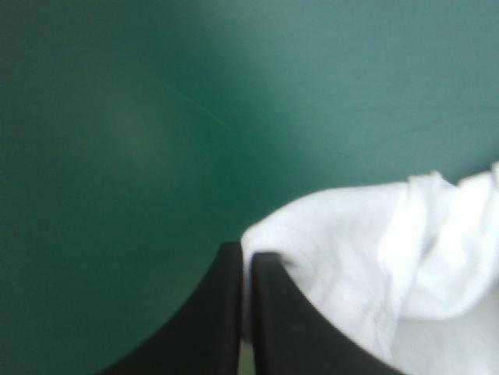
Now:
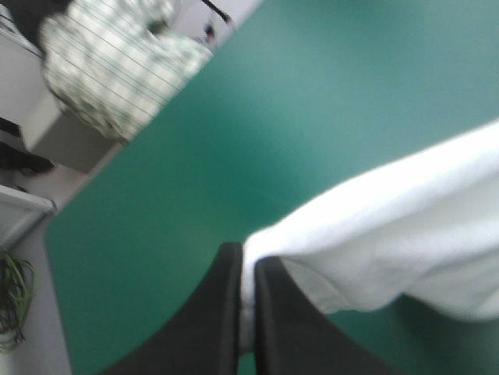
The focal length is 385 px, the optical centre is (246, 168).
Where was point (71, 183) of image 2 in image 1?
out of view
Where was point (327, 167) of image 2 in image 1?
[286, 73]
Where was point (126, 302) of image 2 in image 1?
out of view
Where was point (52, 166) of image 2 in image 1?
out of view
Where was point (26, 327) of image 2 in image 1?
out of view
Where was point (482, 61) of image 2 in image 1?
out of view
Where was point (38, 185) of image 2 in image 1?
out of view
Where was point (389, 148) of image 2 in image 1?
[394, 59]
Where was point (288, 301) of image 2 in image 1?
on the gripper
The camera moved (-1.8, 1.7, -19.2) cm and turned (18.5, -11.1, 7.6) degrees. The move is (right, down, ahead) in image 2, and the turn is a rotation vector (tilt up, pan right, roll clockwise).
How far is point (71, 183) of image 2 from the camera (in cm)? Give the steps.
Same point in image 1: out of view, so can't triangulate
Depth by eye ≈ 215.3 cm
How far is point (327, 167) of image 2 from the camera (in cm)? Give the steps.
Same point in image 1: (286, 73)
Lens distortion: small
Corrected for the turn = (286, 73) rotated by (-18.5, 11.1, -7.6) degrees = (357, 189)
Parallax in x = 357 − 327 = 30 px
Pixels from centre = 357 − 246 = 111 px
Depth = (focal length × move right − pixels from centre × move ahead) / parallax = (385 × (-1.8) − 111 × (-19.2)) / 30 = (-693 − (-2131.2)) / 30 = 1438.2 / 30 = 47.9 cm
